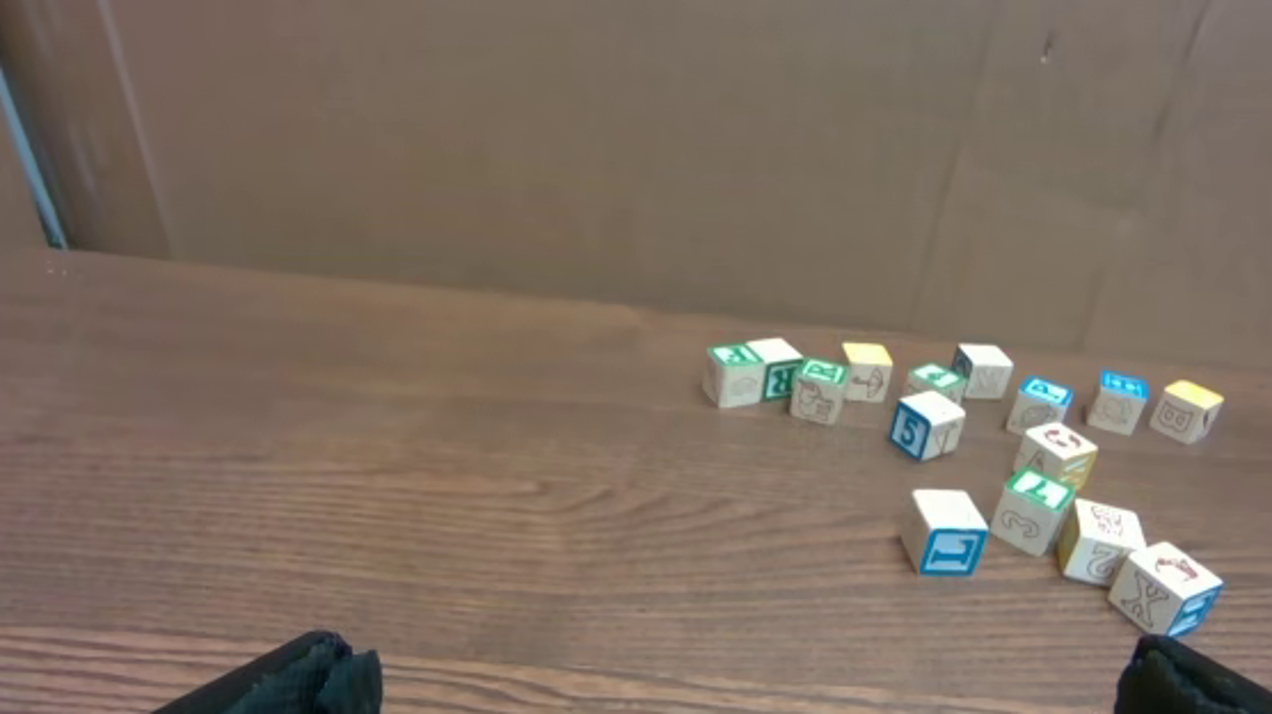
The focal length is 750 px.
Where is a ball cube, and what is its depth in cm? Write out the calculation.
Pixel: (943, 527)
Edge pixels: (902, 533), (987, 533)
Apparent size = 987 - 902 = 85 px
Physical size ≈ 4.1 cm
Distance from the camera = focal length * physical size / apparent size = 750 * 4.1 / 85 = 36.2 cm
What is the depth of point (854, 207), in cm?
58.5
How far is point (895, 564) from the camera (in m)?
0.372
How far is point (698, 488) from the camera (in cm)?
41.0
